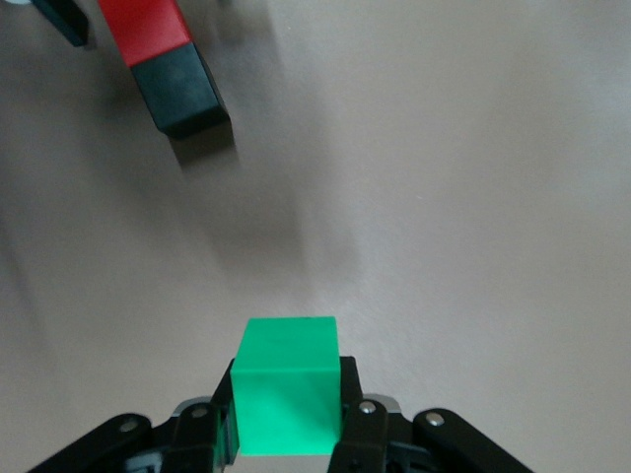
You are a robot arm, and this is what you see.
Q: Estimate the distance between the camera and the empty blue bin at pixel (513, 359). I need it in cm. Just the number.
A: empty blue bin not found
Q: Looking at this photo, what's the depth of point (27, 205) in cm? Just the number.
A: 22.9
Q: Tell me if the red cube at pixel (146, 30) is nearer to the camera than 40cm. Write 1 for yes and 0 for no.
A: 1
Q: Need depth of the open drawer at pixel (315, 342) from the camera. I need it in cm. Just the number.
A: no open drawer in this image
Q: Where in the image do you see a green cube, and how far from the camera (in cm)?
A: (288, 383), 11.8cm
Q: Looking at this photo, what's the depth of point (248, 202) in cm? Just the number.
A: 23.7
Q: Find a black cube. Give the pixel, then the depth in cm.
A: (183, 93), 19.6cm
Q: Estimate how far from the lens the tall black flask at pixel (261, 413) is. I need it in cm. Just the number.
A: not in this picture
